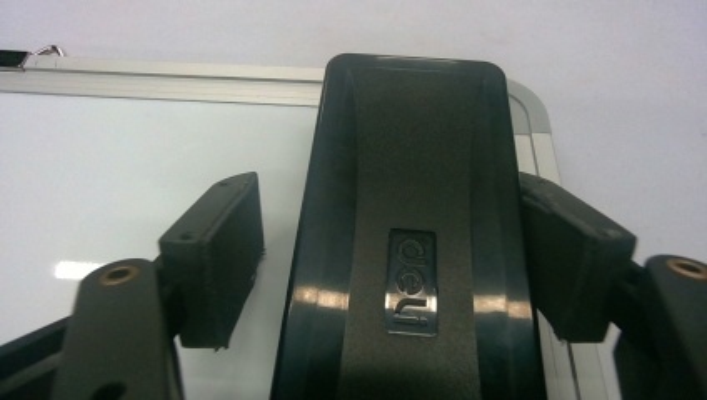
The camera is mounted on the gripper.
Query: Kindly provide the distance between the surface at <312, 75> and the black eraser at <409, 207>. I need it in millimeters.
Result: roughly 84 millimeters
Query: Which of the surface at <681, 139> and the surface at <344, 324> is at the greater distance from the camera?
Result: the surface at <681, 139>
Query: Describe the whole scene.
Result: A black eraser with a raised logo sits between two dark gripper fingers, above a whiteboard with a silver-coloured metal frame. The board lies against a pale, plain surface, and a small metal clip is visible at its frame in the upper left.
Query: Compute the depth of the black eraser at <409, 207> in camera coordinates. I need it in millimeters.
Result: roughly 86 millimeters
Query: distance from camera to the surface at <599, 110>? I need it in millimeters.
Result: roughly 147 millimeters
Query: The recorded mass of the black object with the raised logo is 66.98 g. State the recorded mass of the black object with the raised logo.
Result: Its recorded mass is 66.98 g.
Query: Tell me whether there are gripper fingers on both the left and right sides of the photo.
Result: Yes, on both sides.
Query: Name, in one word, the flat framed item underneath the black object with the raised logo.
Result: Whiteboard
